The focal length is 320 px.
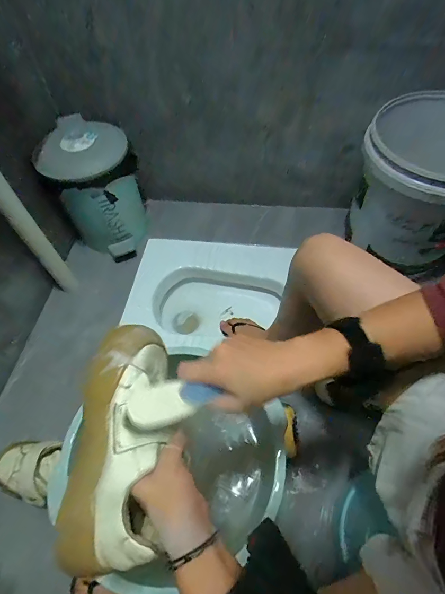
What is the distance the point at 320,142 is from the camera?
942mm

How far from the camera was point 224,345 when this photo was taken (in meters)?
0.34

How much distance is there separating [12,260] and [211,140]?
70.2 cm

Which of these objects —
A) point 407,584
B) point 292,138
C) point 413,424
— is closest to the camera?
point 407,584

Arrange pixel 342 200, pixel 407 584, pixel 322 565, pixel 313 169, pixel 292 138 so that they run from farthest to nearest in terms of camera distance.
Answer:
pixel 342 200
pixel 313 169
pixel 292 138
pixel 322 565
pixel 407 584

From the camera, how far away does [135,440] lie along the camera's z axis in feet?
0.98

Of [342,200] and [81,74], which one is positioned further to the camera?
[342,200]

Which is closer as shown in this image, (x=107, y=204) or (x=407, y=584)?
(x=407, y=584)

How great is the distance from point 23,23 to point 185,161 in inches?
20.66

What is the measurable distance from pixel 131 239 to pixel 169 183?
30.1 centimetres

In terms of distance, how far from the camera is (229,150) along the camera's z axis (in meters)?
1.09

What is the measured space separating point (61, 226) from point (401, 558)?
102.0cm

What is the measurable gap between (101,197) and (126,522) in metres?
0.84

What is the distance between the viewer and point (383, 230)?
2.847ft

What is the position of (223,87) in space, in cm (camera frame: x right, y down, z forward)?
(0.3, -53.8, 82.5)

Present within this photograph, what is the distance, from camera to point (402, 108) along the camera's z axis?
854 mm

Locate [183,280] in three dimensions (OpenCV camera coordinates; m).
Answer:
(-0.136, -0.058, 1.111)

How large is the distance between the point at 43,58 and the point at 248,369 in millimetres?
944

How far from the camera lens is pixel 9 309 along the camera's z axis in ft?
2.66

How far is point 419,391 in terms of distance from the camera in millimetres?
393

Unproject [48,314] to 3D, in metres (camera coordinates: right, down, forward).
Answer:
(-0.488, 0.048, 0.901)

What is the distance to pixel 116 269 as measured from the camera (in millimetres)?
1046
